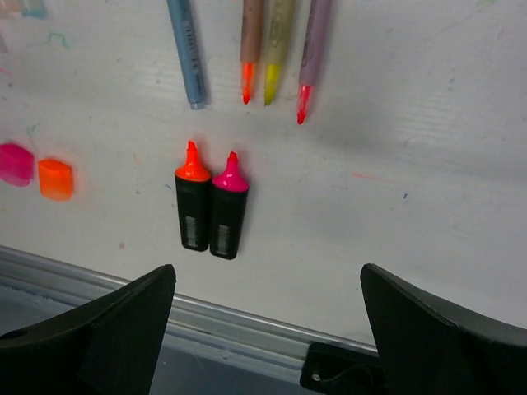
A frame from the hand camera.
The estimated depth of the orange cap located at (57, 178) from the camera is 26.8 centimeters.
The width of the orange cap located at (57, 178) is 2.8 centimeters.
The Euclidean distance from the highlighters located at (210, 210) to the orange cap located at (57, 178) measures 13.5 centimeters.
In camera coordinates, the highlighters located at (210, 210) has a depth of 25.3 centimeters.
